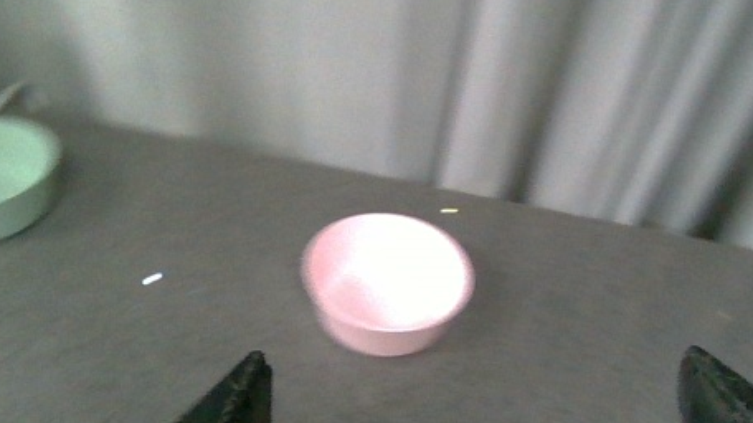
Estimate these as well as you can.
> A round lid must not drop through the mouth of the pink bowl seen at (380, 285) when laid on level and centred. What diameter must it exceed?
4 inches.
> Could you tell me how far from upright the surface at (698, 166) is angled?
4 deg.
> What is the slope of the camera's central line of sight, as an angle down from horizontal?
39 deg.
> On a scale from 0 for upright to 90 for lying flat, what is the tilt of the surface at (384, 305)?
87 deg.
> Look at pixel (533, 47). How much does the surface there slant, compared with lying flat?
89 deg.
